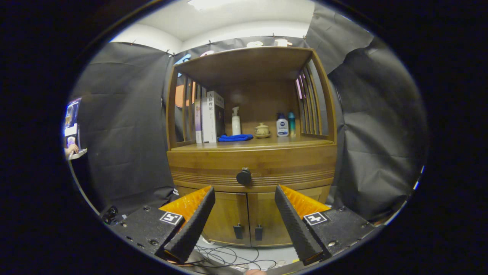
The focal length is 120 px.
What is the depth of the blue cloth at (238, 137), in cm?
57.2
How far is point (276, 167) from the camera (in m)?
0.304
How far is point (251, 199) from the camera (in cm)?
31.4
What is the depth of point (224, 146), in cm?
37.7
